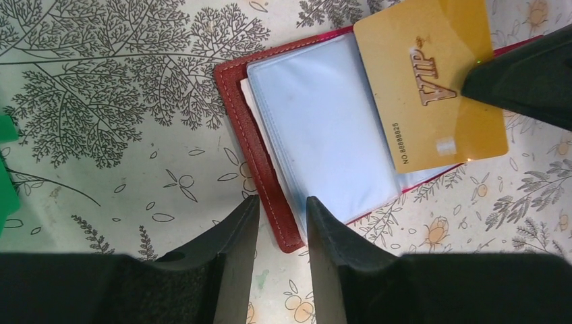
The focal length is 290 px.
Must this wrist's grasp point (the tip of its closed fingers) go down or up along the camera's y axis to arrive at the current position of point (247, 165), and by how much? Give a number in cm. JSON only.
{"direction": "up", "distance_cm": 1.8}

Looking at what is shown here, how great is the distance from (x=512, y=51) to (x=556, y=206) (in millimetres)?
187

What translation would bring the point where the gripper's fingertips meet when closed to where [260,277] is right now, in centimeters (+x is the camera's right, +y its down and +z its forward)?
(-1.3, 4.4, 1.1)

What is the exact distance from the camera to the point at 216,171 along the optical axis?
147 millimetres

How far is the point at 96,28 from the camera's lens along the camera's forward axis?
12.5cm

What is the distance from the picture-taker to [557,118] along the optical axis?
0.391 ft

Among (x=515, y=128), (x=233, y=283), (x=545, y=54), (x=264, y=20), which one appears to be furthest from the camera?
(x=515, y=128)

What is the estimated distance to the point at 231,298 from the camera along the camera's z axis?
78 millimetres

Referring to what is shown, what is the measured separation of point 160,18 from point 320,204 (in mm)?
112

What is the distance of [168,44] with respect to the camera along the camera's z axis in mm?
135

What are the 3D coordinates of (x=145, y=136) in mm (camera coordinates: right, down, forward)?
(-67, -13, 135)

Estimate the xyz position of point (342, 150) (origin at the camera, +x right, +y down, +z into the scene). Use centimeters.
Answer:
(3.0, -0.8, 15.7)

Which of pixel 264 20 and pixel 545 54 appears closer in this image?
pixel 545 54

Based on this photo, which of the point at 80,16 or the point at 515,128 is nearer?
the point at 80,16

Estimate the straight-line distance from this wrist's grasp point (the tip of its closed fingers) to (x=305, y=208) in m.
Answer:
0.014

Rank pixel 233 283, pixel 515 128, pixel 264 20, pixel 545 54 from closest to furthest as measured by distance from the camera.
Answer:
pixel 233 283 < pixel 545 54 < pixel 264 20 < pixel 515 128

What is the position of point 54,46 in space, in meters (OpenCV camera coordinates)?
(-0.098, -0.050, 0.121)

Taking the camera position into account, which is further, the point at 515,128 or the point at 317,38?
the point at 515,128

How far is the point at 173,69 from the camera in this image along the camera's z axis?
13.6 cm

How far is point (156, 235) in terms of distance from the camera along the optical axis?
141mm

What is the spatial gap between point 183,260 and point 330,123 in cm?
10.7

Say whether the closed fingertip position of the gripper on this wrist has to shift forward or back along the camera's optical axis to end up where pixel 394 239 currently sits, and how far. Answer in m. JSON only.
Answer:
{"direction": "forward", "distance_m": 0.037}

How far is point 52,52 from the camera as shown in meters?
0.121

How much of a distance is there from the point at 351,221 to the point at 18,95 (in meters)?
0.168

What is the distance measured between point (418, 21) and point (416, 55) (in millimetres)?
14

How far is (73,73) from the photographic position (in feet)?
0.407
